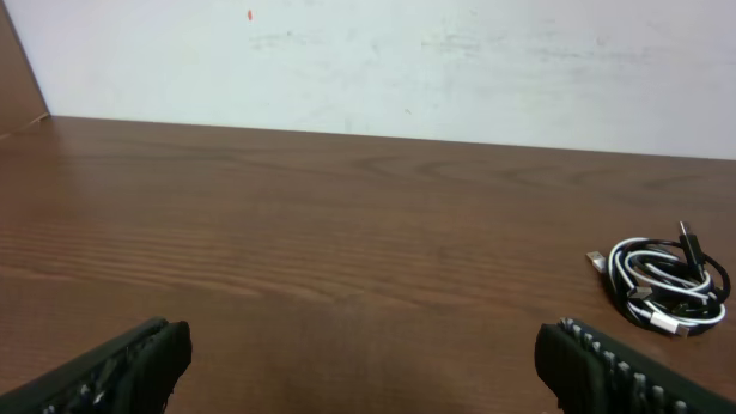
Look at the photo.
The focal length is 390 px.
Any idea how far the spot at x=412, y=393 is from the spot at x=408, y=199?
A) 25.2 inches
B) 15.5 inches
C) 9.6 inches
C
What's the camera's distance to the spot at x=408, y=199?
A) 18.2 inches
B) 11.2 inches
A
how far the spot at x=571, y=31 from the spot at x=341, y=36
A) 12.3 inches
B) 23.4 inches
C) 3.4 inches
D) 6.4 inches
A
